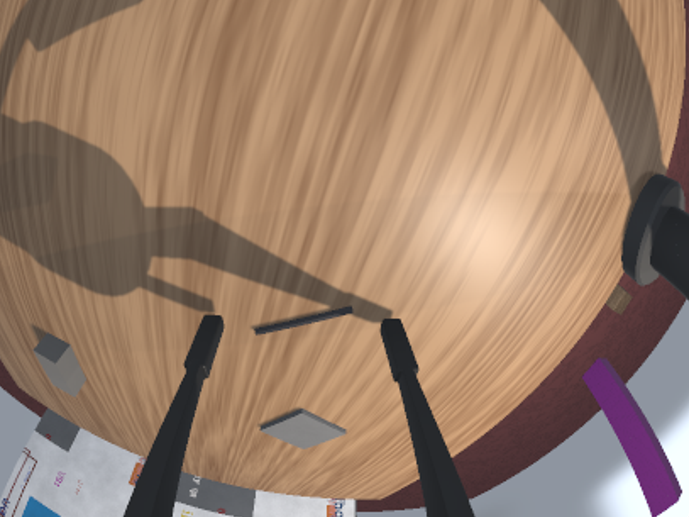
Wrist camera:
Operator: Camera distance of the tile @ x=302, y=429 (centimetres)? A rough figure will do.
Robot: 20 centimetres.
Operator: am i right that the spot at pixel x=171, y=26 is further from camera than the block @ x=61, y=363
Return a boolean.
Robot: False
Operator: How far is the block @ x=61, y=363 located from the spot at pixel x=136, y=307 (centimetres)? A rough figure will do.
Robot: 12 centimetres.
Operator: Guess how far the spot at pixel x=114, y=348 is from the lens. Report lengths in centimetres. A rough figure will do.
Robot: 16 centimetres.
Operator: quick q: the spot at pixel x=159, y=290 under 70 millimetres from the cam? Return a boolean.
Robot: False
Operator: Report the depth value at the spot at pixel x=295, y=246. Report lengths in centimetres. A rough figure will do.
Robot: 13 centimetres.
